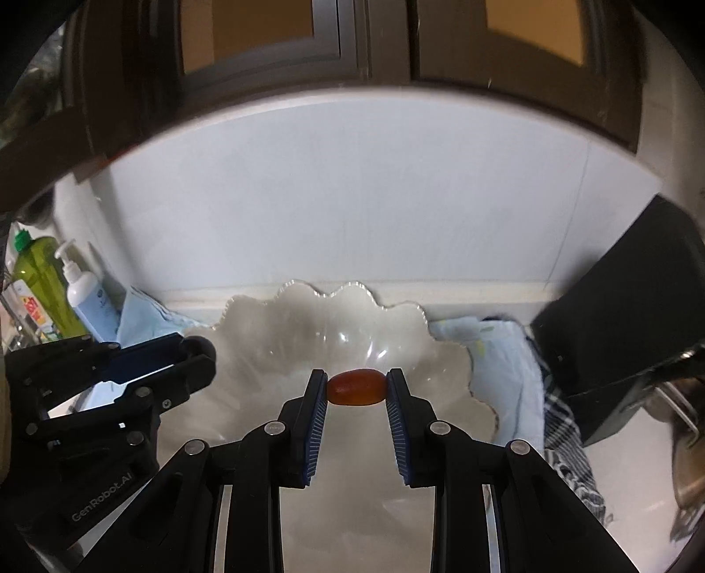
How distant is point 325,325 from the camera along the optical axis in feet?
0.88

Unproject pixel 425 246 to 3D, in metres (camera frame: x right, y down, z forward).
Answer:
(0.067, -0.055, 0.253)

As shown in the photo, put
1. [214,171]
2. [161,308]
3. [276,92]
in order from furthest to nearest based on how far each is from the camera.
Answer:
[161,308] → [276,92] → [214,171]

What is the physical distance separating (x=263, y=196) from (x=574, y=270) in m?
0.36

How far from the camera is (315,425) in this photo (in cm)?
8.5

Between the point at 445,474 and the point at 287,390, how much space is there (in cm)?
21.7

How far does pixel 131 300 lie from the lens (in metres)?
0.28

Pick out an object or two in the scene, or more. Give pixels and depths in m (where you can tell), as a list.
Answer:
- small oblong orange-red fruit (356, 388): 0.113 m
- black box (625, 308)

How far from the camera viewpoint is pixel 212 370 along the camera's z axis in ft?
0.42

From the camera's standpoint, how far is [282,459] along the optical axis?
0.222 ft

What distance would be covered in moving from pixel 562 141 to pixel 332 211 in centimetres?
23.2

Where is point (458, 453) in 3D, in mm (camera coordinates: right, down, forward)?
(28, 42, 63)

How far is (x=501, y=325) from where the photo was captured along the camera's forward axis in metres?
0.25

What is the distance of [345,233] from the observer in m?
0.25

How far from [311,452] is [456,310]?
247 millimetres

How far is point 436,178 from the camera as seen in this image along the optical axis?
0.673 feet

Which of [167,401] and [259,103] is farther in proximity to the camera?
[259,103]

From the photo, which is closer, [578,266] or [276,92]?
[276,92]
